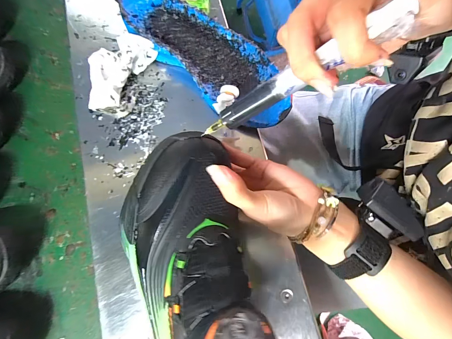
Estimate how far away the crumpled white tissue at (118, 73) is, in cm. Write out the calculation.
Opposite edges: (122, 34), (122, 116)
Real span ≈ 11.2 cm
Apparent span = 116 - 34 = 82 px
Focal length ≈ 250 px
Distance = focal length * real span / apparent span = 250 * 11.2 / 82 = 34.1 cm
